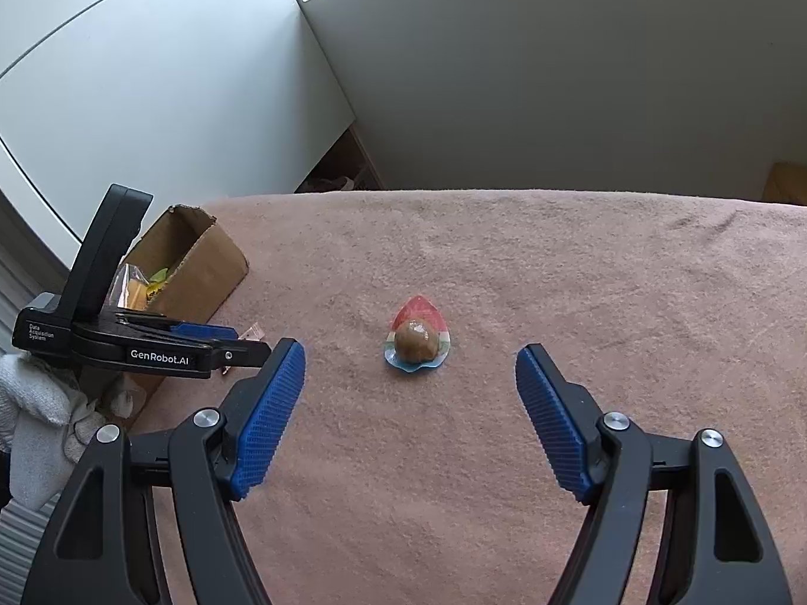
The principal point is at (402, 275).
(1) how far is the brown egg from the camera along each axis (x right, y up, z backward)? give three numbers in inches.
Solution: [0.2, -1.9, -7.9]
